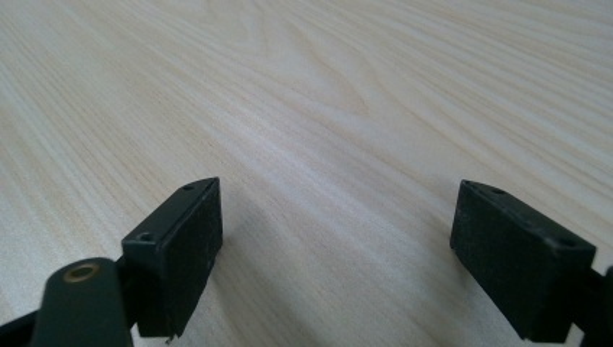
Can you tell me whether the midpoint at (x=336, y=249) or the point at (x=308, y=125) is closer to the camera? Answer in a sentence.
The midpoint at (x=336, y=249) is the nearer one.
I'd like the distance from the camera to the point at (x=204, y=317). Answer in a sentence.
It's 3.8 inches away.
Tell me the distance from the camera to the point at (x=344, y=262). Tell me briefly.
Roughly 4.1 inches from the viewpoint.
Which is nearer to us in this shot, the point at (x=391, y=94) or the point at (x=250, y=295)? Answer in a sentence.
That's the point at (x=250, y=295).
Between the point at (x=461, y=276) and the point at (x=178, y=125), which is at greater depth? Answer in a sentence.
It's the point at (x=178, y=125).
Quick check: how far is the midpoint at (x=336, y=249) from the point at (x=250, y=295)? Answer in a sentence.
It comes to 1.2 inches.
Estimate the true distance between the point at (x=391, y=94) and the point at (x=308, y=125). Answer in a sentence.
It's about 1.6 inches.
